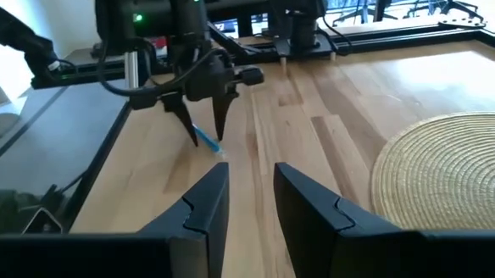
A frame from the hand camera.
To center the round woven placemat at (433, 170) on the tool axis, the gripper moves 230 millimeters right and 105 millimeters down.
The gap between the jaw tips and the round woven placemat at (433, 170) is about 315 millimeters.
